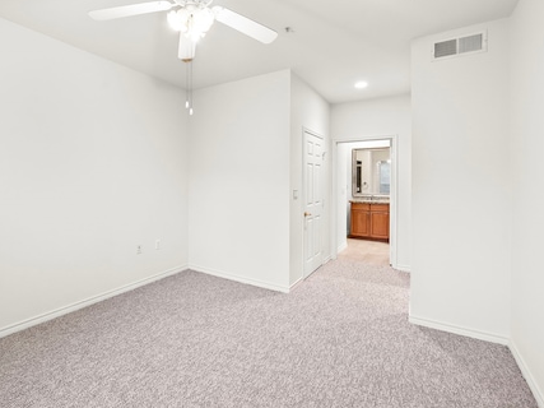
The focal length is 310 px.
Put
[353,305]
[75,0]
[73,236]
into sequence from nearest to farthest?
[75,0] < [73,236] < [353,305]

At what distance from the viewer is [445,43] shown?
2817mm

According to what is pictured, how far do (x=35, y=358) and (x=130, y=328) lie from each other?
28.3 inches

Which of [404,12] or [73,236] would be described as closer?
[404,12]

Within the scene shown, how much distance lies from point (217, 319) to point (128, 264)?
135cm

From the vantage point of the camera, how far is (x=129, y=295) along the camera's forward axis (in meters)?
3.43

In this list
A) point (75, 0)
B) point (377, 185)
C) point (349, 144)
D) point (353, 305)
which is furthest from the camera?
point (377, 185)

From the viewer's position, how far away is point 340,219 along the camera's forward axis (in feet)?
19.1

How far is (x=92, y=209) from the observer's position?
3.08m

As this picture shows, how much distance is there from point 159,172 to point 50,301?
6.07 ft

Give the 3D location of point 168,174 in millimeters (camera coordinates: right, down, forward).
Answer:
(-1429, -416, 4036)

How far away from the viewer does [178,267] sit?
4.30 m

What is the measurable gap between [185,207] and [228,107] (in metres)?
1.54

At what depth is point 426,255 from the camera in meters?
3.00

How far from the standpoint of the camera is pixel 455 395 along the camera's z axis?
6.98ft

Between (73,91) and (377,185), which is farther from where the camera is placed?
(377,185)

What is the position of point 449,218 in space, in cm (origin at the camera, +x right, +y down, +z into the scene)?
(151, 11, 291)

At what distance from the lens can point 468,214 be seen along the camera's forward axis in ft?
9.31

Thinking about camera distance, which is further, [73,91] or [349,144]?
[349,144]

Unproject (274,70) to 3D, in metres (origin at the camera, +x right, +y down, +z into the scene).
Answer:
(0.01, -1.61, 3.61)

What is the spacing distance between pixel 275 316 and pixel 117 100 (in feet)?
9.44

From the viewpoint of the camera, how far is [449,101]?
2816mm

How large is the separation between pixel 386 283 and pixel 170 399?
10.4 ft
